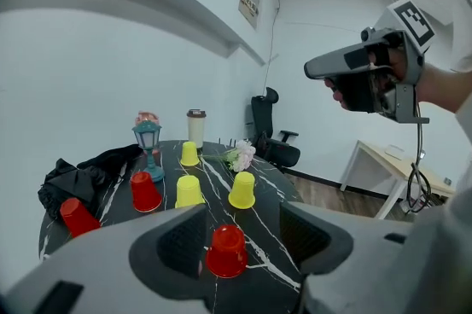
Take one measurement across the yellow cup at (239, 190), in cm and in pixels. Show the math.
Real size ≈ 5.5 cm
Edge pixels: (231, 190), (253, 190)
Apparent size = 253 − 231 = 22 px
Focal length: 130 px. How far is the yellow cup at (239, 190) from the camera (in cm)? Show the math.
Depth = focal length × real size ÷ apparent size = 130 × 5.5 ÷ 22 = 32.5 cm
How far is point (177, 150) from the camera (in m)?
0.570
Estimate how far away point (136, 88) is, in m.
0.485
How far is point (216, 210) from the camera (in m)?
0.293
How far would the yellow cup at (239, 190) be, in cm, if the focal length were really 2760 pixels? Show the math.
Depth = focal length × real size ÷ apparent size = 2760 × 5.5 ÷ 22 = 690.0 cm
